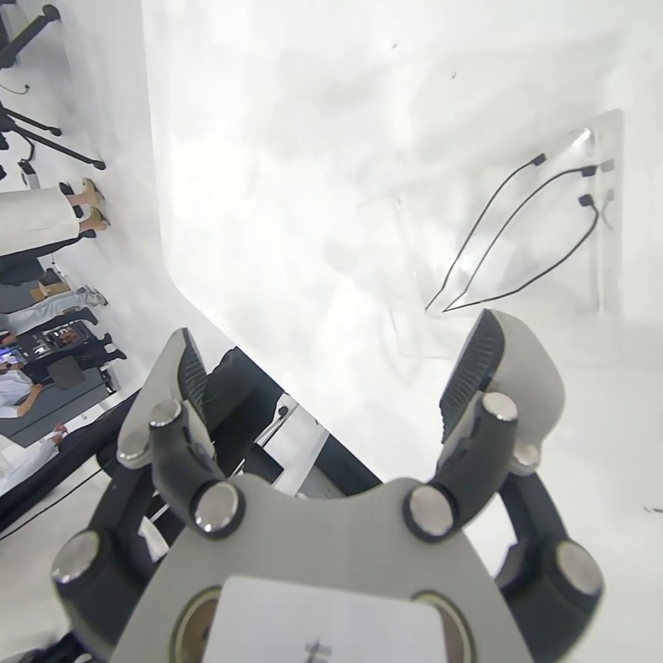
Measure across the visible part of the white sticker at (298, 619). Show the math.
Physical size: about 3.7 cm
Edges: (214, 619), (440, 619)
Apparent size = 440 - 214 = 226 px
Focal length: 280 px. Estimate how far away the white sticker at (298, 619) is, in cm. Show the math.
Distance = focal length * physical size / apparent size = 280 * 3.7 / 226 = 4.6 cm
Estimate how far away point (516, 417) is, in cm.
7.0
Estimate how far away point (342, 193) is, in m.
0.181
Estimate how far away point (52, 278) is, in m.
2.921
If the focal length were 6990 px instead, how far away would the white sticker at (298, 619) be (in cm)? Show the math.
Distance = focal length * physical size / apparent size = 6990 * 3.7 / 226 = 114.4 cm
